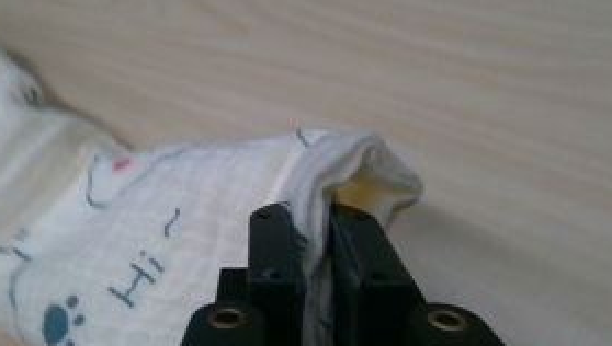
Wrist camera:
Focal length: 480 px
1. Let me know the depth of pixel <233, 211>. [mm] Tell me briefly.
Depth: 118 mm.
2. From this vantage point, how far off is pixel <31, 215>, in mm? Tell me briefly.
Looks like 160 mm.
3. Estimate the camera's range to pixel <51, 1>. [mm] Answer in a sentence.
The camera is 285 mm from pixel <51, 1>.
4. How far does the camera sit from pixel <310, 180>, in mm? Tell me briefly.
104 mm from the camera.
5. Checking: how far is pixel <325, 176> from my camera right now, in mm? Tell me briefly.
105 mm.
